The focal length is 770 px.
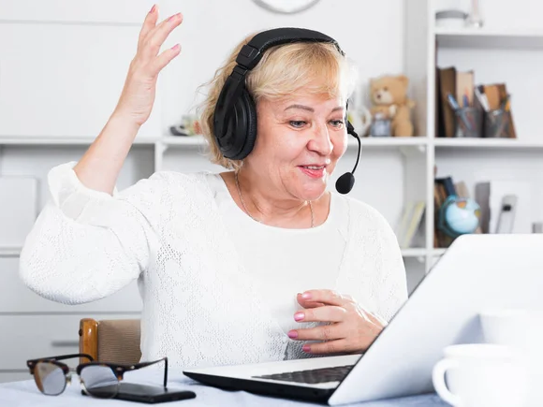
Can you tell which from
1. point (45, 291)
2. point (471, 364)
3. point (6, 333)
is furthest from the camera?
point (6, 333)

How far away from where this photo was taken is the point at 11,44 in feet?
8.87

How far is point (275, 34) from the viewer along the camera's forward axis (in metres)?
1.35

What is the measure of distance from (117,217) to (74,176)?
0.18 m

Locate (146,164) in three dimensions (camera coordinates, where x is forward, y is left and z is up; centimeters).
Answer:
(301, 49, 15)

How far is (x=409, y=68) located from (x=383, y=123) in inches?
11.9

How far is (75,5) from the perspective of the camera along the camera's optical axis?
271 cm

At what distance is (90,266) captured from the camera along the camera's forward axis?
1210 mm

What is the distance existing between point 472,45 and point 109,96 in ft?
4.70

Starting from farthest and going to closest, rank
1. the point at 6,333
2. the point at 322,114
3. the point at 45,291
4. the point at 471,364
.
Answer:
the point at 6,333 → the point at 322,114 → the point at 45,291 → the point at 471,364

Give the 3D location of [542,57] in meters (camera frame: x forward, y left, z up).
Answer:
(3.13, -1.10, 0.59)

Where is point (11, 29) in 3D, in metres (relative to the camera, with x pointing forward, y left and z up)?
(2.71, 0.91, 0.61)

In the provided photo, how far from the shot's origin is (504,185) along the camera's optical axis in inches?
119

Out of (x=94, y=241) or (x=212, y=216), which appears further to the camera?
(x=212, y=216)

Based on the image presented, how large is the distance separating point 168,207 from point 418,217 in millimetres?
1624

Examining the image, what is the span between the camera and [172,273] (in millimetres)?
1354

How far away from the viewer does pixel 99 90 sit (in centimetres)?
271

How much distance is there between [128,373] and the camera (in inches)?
37.4

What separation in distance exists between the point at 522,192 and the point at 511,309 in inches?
95.2

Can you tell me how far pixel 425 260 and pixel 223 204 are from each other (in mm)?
1527

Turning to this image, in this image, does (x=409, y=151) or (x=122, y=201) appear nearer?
(x=122, y=201)

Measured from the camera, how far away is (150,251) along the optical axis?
135cm

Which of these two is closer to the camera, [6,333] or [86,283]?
[86,283]
